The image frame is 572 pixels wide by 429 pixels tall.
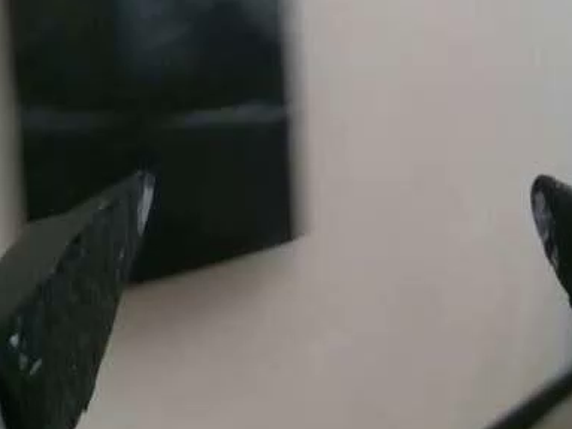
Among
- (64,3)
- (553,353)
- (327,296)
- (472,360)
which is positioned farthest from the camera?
(553,353)

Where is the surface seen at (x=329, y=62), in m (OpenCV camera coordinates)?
(0.059, -0.152, 0.637)

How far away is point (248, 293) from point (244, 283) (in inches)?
0.47

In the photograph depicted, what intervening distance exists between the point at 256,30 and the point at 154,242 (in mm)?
205

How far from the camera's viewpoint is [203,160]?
0.506 meters

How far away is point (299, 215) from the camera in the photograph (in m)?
0.585

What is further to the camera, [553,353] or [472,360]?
[553,353]

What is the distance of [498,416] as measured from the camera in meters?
0.920

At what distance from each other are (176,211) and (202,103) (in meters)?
0.087

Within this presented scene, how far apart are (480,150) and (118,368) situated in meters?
0.631

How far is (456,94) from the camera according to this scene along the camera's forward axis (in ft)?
2.559

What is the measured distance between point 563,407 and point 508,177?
44.5 centimetres

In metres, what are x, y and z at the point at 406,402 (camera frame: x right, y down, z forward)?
(0.193, 0.223, 0.770)

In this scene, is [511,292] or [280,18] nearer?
[280,18]

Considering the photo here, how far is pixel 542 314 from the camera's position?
0.987 meters

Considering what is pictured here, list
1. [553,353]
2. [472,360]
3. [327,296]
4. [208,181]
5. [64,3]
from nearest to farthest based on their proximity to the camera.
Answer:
1. [64,3]
2. [208,181]
3. [327,296]
4. [472,360]
5. [553,353]

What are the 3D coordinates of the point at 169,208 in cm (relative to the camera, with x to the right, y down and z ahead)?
(-11.5, -0.5, 48.9)

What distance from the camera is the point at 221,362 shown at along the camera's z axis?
58.5cm

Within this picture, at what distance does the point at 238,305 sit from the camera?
0.590 metres

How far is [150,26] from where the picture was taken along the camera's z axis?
0.464 meters

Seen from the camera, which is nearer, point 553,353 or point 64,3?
point 64,3

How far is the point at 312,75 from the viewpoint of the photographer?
623mm

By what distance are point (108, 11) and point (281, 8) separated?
197 millimetres
